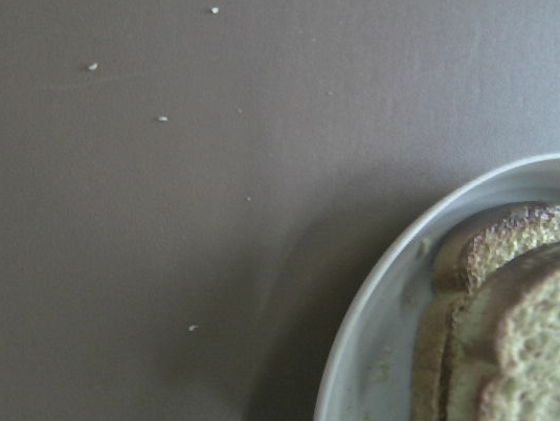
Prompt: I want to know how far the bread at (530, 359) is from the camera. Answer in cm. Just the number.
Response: 14.0

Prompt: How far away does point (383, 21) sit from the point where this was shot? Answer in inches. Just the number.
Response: 6.8

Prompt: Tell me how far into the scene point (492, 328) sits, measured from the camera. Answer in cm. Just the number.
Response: 14.2

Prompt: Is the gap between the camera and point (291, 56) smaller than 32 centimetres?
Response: Yep.

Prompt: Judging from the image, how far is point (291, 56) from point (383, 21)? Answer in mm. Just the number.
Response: 38

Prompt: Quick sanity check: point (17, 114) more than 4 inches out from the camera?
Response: Yep.

